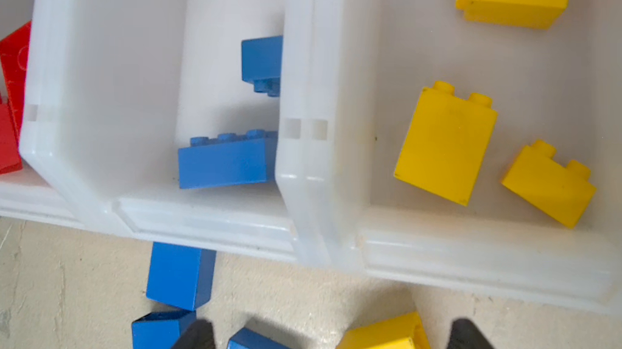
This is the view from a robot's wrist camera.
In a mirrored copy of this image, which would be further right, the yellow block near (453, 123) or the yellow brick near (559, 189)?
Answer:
The yellow block
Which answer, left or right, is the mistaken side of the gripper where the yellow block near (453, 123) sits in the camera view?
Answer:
Left
